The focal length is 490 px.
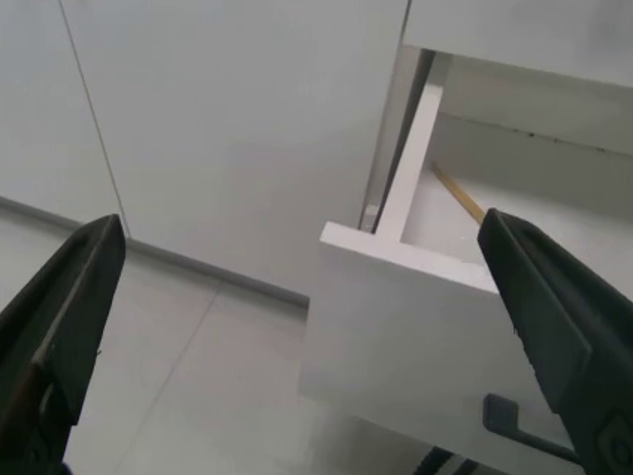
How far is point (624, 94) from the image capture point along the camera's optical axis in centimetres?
60.7

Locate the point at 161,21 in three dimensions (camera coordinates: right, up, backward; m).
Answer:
(-0.160, 0.222, -0.488)

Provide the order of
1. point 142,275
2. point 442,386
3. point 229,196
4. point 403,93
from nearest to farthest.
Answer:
point 442,386 → point 403,93 → point 229,196 → point 142,275

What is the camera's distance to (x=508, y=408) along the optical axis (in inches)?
13.93

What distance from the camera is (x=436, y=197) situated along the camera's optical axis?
1.861 feet

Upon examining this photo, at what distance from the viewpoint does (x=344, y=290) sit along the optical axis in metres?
0.33

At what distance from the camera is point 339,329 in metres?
0.36

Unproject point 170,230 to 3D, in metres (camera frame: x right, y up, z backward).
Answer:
(-0.232, 0.010, -0.743)

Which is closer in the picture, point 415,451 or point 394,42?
point 394,42

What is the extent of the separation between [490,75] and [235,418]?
60.1cm

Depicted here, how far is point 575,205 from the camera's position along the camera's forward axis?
58.7 cm

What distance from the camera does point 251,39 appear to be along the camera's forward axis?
475 mm

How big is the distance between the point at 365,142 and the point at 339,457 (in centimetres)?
47.3

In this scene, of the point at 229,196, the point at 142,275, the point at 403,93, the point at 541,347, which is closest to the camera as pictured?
the point at 541,347

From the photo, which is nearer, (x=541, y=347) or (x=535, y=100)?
(x=541, y=347)

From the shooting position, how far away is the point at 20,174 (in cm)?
75.8

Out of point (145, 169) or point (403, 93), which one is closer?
point (403, 93)

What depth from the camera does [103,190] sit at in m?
0.72

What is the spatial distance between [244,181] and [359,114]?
0.594 feet

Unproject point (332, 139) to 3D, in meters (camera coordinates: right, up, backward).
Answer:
(0.014, 0.104, -0.525)

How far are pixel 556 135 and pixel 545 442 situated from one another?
1.465 ft

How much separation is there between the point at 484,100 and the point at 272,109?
304 millimetres

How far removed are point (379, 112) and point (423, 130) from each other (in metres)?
0.08
